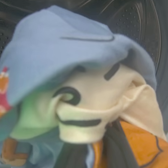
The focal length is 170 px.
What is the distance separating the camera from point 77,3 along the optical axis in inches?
18.26

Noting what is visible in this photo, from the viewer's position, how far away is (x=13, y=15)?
18.93 inches

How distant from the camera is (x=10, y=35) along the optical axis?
50.6 cm

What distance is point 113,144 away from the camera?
0.070 metres

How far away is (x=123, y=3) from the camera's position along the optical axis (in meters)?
0.475

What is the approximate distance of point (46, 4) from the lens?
46.2 centimetres

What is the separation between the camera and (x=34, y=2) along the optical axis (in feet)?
1.509

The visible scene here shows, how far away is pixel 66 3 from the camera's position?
0.470 meters
